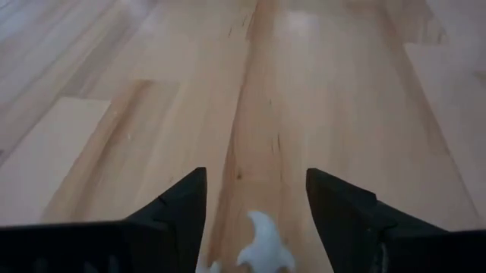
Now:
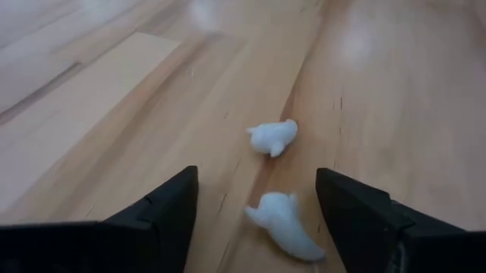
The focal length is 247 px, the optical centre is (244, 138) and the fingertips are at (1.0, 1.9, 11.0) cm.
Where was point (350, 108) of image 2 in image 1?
[287, 147]
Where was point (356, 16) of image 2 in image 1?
[285, 31]
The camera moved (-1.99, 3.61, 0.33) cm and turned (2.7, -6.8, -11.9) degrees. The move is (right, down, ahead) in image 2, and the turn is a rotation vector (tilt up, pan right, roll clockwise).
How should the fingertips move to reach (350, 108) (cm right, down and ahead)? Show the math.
In image 1: (287, 147)
Lens distortion: small
Without the rotation = (287, 147) rotated by (-2.7, 6.8, 11.9) degrees = (314, 171)
Shift in y = 171 − 108 = 63 px
Pixels from centre = 171 − 138 = 33 px
Depth = (focal length × move down − pixels from centre × move ahead) / shift = (247 × 3.61 − 33 × 0.33) / 63 = (891.67 − 10.89) / 63 = 880.78 / 63 = 14.0 cm
Right of the camera = (x − centre x) × depth / focal length = (350 − 244) × 14.0 / 247 = 6.0 cm
Down from the camera = (y − centre y) × depth / focal length = (108 − 138) × 14.0 / 247 = -1.7 cm
From the fingertips = (right, down, depth) − fingertips = (6.0, -1.7, 14.0) − (1.0, 1.9, 11.0) = (5.0, -3.6, 3.0) cm
Would the fingertips close on that exact spot? no
